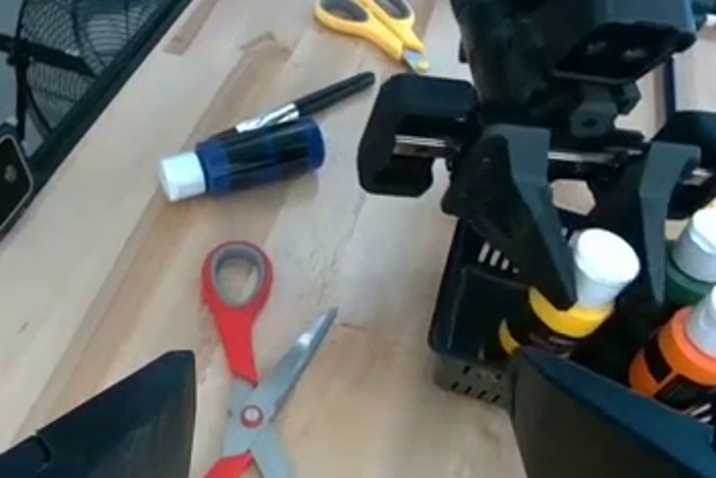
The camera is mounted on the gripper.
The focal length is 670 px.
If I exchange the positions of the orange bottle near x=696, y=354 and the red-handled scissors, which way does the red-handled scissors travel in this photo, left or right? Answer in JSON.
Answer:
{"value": "right"}
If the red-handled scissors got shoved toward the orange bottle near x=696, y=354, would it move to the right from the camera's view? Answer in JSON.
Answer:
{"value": "yes"}
